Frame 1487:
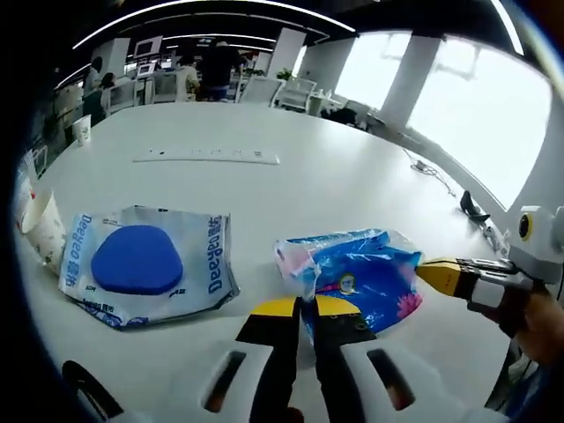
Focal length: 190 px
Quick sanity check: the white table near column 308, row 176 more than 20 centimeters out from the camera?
yes
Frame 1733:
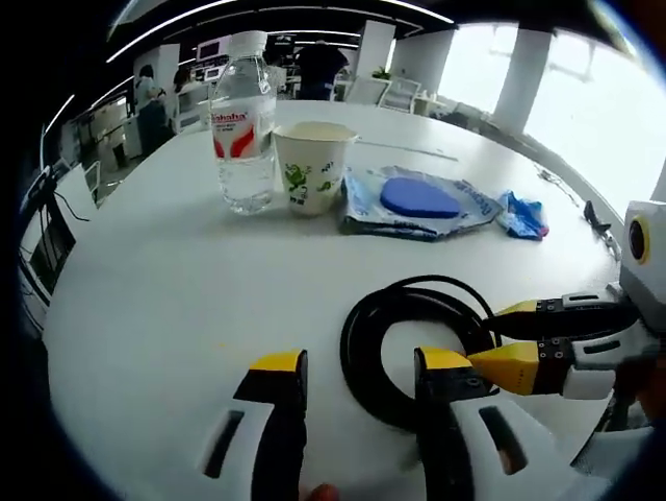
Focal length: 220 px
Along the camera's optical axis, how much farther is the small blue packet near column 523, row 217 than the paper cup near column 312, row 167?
From the camera, the small blue packet near column 523, row 217 is more distant than the paper cup near column 312, row 167 by 11.8 centimeters.
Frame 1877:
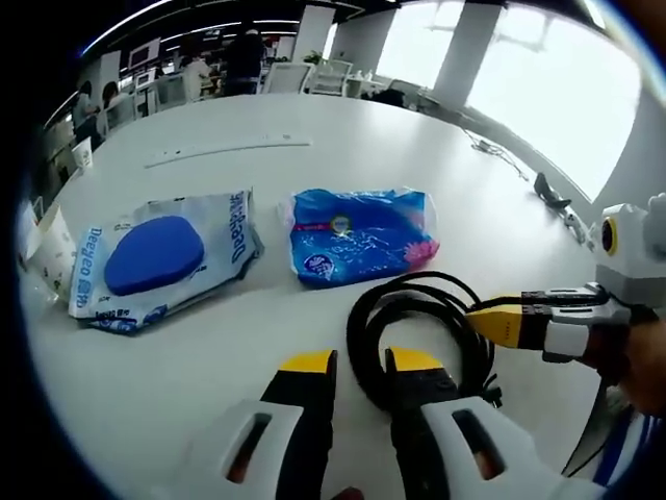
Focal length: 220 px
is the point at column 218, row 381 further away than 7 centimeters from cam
yes
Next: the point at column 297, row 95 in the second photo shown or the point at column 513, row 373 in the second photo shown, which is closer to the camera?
Weighing the point at column 297, row 95 in the second photo shown against the point at column 513, row 373 in the second photo shown for camera distance, the nearer is the point at column 513, row 373 in the second photo shown.
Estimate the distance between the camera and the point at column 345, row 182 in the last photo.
The distance from the camera to the point at column 345, row 182 in the last photo is 26.3 centimeters.
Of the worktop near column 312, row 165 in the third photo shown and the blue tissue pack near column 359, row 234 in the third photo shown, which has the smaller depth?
Comparing the worktop near column 312, row 165 in the third photo shown with the blue tissue pack near column 359, row 234 in the third photo shown, the nearer to the camera is the blue tissue pack.
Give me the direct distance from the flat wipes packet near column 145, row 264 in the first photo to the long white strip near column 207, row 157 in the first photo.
The direct distance between the flat wipes packet near column 145, row 264 in the first photo and the long white strip near column 207, row 157 in the first photo works out to 23.7 centimeters.
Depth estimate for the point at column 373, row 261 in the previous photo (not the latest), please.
In camera coordinates, the point at column 373, row 261 in the previous photo (not the latest) has a depth of 18.8 centimeters.
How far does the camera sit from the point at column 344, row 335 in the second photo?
The point at column 344, row 335 in the second photo lies at roughly 13.5 centimeters from the camera.
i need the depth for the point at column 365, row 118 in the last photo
Looking through the camera, the point at column 365, row 118 in the last photo is about 51.7 centimeters away.
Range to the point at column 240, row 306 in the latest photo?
Along the camera's viewing axis, the point at column 240, row 306 in the latest photo is 13.6 centimeters out.
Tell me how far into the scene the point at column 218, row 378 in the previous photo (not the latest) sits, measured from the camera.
From the look of it, the point at column 218, row 378 in the previous photo (not the latest) is 10.3 centimeters from the camera.
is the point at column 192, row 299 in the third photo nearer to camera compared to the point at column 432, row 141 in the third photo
yes
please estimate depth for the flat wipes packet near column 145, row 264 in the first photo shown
The depth of the flat wipes packet near column 145, row 264 in the first photo shown is 12.2 centimeters.
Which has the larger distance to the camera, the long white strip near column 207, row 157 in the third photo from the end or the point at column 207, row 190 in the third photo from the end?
Between the long white strip near column 207, row 157 in the third photo from the end and the point at column 207, row 190 in the third photo from the end, the one lying at greater depth is the long white strip near column 207, row 157 in the third photo from the end.
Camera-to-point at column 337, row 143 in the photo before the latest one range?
The point at column 337, row 143 in the photo before the latest one is at a depth of 16.3 centimeters.
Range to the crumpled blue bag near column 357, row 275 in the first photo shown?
Measured from the camera, the crumpled blue bag near column 357, row 275 in the first photo shown is 14.4 centimeters away.
